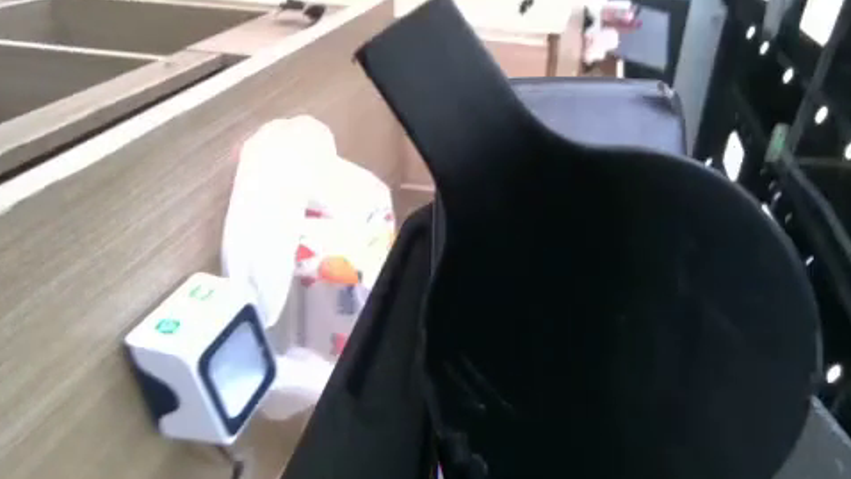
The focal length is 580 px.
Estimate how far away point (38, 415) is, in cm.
36.7
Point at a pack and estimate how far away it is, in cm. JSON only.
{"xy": [337, 241], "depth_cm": 58.4}
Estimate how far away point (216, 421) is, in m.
0.469
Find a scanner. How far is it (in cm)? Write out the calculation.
Location: (202, 362)
Opposite edges: (175, 290), (233, 440)
Size in pixels = sqrt((233 - 175)^2 + (440 - 290)^2) = 161 px
True size ≈ 13.3 cm
Depth = focal length * true size / size in pixels = 580 * 13.3 / 161 = 47.9 cm
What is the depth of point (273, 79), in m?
0.575
